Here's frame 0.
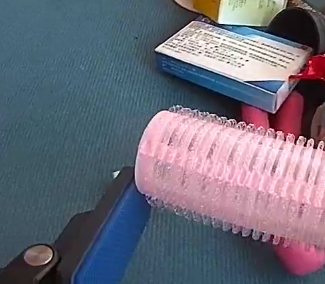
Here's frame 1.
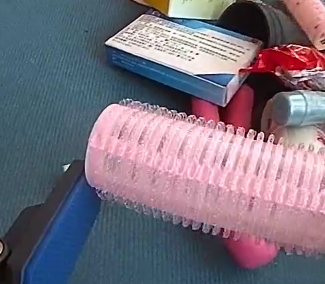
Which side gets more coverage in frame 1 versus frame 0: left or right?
right

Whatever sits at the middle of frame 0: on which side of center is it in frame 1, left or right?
left

